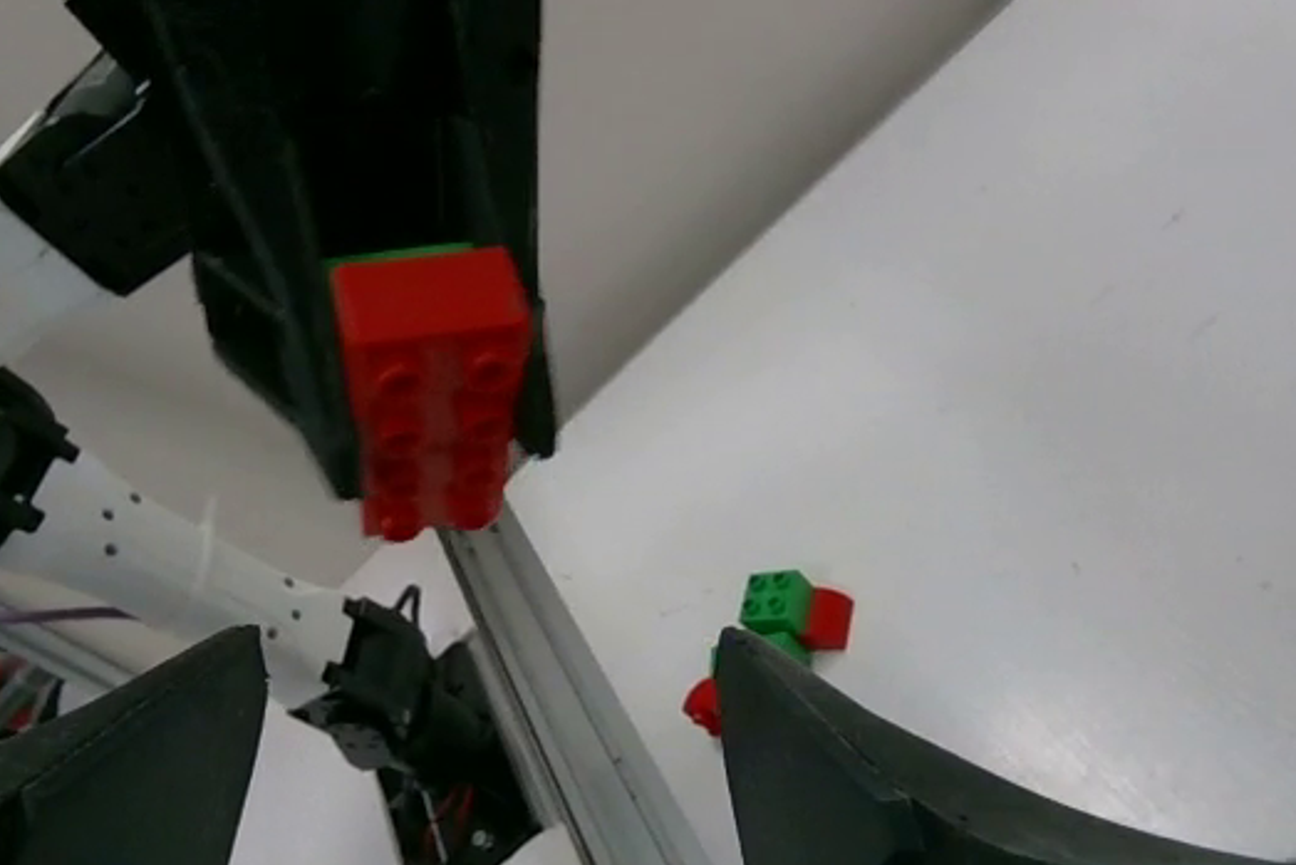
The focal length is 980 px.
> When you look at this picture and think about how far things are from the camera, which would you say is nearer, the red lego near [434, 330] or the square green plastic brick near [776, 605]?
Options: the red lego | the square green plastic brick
the red lego
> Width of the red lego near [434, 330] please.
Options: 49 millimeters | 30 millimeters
30 millimeters
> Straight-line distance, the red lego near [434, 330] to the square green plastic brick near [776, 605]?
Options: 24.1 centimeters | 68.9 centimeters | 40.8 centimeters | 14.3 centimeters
40.8 centimeters
